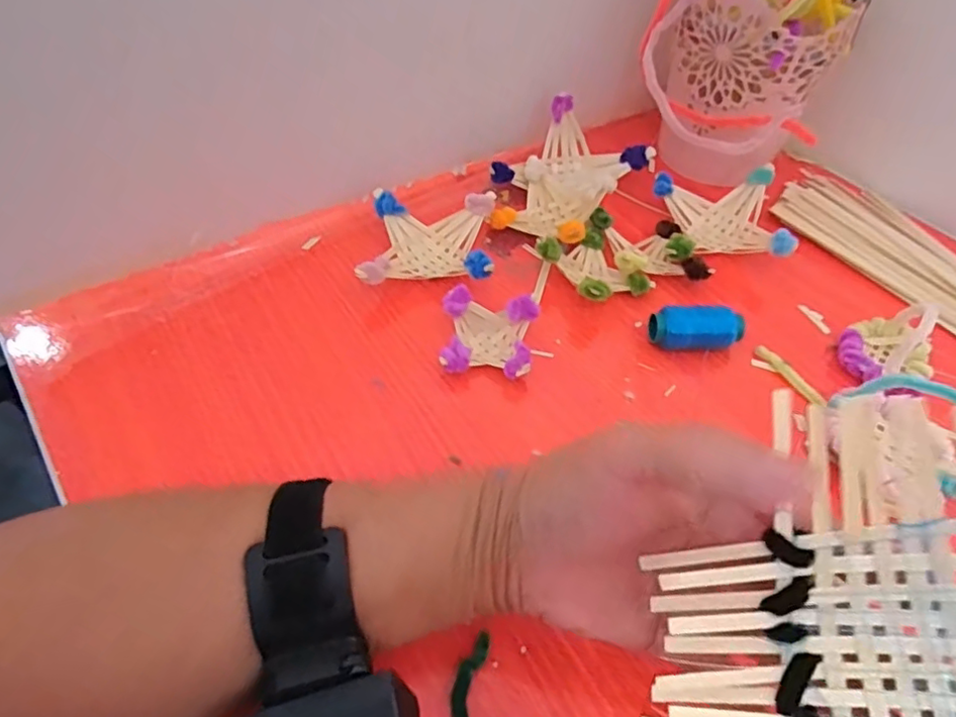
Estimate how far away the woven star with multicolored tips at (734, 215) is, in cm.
44.3
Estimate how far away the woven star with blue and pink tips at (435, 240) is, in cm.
41.8
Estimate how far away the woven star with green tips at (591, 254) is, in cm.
41.4
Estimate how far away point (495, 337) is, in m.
0.354
